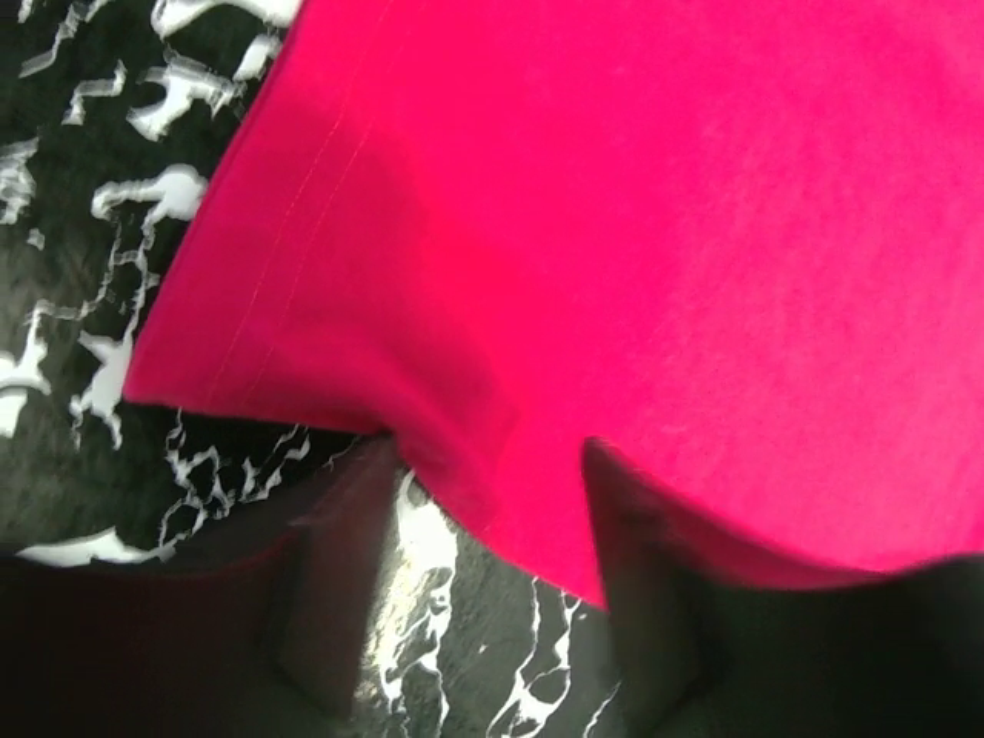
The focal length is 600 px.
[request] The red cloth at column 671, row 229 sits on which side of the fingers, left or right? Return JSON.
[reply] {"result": "right"}
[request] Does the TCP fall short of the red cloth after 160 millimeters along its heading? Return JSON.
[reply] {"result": false}
